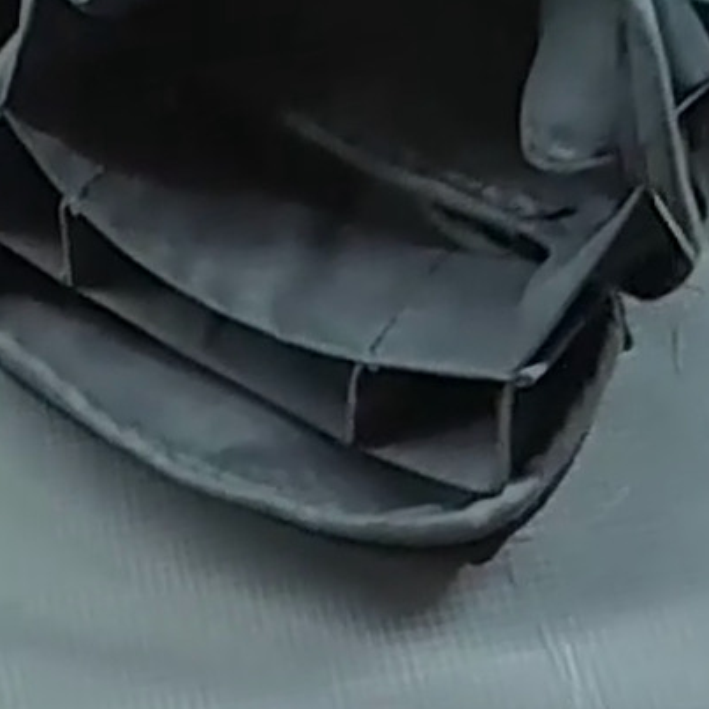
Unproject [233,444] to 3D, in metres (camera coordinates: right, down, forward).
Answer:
(-0.029, 0.021, 0.322)

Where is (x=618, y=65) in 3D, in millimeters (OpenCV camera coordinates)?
(47, -51, 254)

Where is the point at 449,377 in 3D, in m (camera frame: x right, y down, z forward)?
(0.019, 0.005, 0.287)

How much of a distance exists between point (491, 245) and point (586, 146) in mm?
56

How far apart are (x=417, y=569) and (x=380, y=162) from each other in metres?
0.098

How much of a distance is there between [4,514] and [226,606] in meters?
0.062

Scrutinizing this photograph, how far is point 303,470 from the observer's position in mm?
328

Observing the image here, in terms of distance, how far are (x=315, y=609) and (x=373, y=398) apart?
66 millimetres

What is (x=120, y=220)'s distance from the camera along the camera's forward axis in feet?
1.019

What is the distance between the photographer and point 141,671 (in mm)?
334

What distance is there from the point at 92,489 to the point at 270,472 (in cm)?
5.0

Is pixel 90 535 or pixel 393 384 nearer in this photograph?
pixel 393 384

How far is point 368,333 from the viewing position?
301mm

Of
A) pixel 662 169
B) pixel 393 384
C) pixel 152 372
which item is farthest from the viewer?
pixel 152 372

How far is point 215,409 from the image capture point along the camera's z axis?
324mm

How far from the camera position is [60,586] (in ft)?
1.101

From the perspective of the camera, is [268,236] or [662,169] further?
[268,236]

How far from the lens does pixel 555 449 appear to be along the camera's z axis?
0.303m

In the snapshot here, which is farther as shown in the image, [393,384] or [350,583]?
[350,583]

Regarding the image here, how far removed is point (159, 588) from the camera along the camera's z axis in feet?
1.107

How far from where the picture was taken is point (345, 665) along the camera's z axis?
335mm

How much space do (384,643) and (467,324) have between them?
0.089 m

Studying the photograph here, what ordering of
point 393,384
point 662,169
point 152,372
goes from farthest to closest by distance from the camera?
point 152,372 > point 393,384 > point 662,169
